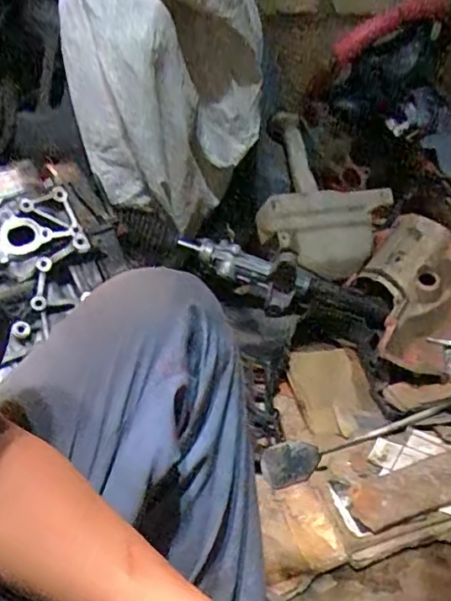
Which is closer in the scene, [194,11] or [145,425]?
[145,425]

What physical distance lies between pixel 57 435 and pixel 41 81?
0.798 meters

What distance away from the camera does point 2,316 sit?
0.358 metres

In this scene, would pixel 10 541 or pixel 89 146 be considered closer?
pixel 10 541

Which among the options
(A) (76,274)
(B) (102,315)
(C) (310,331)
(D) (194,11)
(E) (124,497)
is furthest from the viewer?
(C) (310,331)

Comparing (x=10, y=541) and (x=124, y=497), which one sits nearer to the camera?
(x=10, y=541)

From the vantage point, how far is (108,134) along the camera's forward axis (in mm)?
1034

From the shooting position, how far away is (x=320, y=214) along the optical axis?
112.9 centimetres

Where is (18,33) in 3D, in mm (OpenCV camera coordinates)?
(-344, -430, 1021)

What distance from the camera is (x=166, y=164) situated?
1.088 metres

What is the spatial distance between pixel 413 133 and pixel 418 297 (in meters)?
0.312

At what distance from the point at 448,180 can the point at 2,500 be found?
1.083m

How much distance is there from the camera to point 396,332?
3.604 ft

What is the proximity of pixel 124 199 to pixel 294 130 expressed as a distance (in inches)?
14.36

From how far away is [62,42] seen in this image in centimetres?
101.8

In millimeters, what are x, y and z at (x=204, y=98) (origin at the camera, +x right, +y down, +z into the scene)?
(-38, -343, 1071)

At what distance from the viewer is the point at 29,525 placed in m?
0.338

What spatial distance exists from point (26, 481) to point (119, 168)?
30.90 inches

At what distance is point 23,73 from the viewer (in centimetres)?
102.7

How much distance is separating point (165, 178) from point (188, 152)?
0.214 ft

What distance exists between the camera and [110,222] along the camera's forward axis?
905mm

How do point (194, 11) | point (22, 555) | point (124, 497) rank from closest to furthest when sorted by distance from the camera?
point (22, 555)
point (124, 497)
point (194, 11)

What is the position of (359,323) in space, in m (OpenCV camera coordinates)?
(0.261, 0.050, 1.119)
